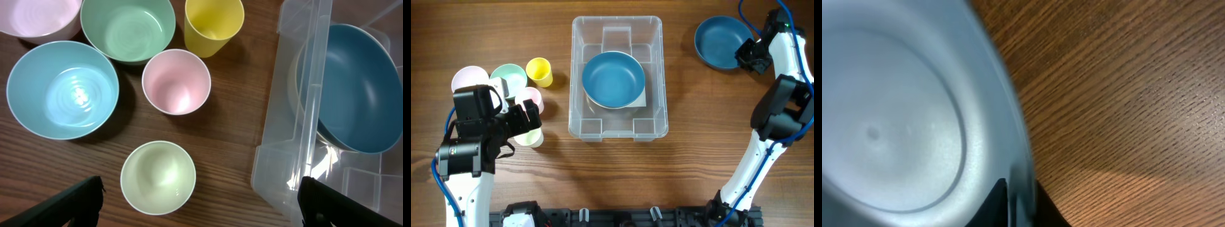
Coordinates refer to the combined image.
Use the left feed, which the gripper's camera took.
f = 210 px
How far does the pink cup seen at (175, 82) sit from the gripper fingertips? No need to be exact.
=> 9 inches
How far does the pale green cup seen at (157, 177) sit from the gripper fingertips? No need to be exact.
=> 8 inches
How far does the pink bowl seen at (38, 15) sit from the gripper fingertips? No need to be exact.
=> 13 inches
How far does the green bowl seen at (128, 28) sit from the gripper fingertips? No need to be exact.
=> 11 inches
